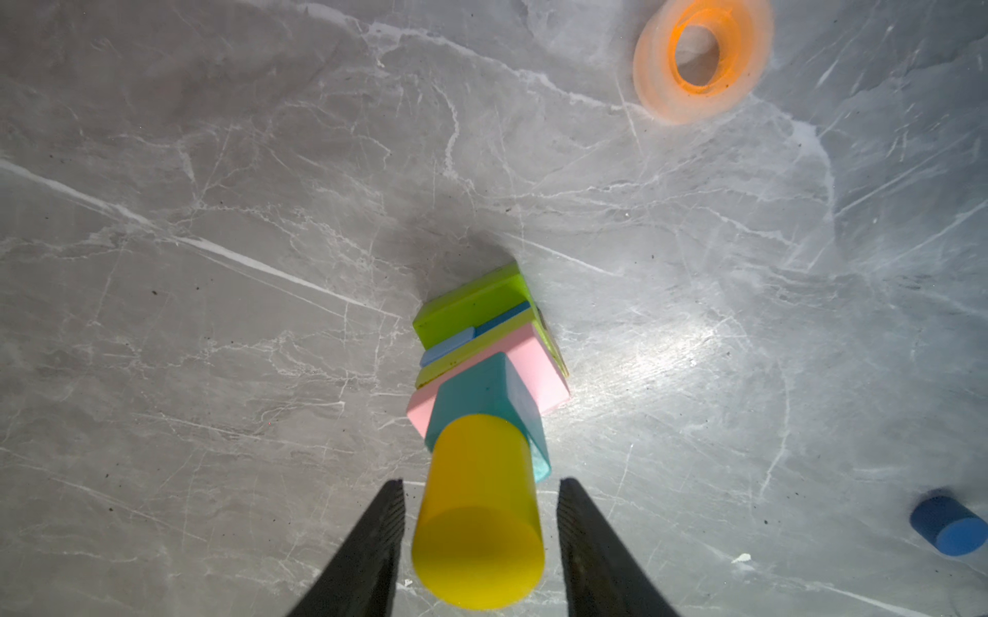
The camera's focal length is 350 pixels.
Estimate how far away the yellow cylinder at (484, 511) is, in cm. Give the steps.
Real size ≈ 2.7 cm
Edges: (417, 521), (536, 504)
Apparent size = √((536 − 417)² + (521 − 504)²) = 120 px
Depth = focal length × real size / apparent size = 350 × 2.7 / 120 = 7.9 cm
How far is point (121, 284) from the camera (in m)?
0.210
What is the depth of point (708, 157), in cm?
17.6
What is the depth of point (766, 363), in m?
0.206
